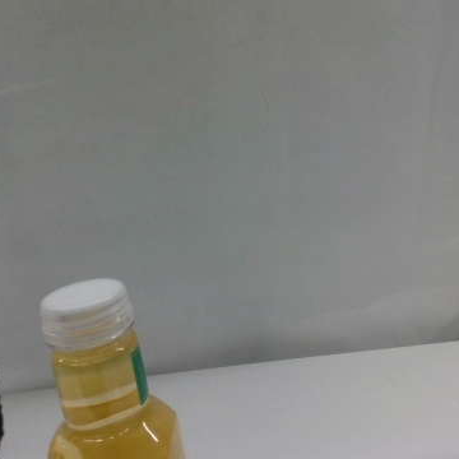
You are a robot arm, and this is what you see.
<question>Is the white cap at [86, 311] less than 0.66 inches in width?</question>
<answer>No.</answer>
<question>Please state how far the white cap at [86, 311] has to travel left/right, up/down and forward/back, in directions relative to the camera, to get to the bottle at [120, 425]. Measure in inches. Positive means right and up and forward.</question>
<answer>0.5, -2.0, 0.4</answer>
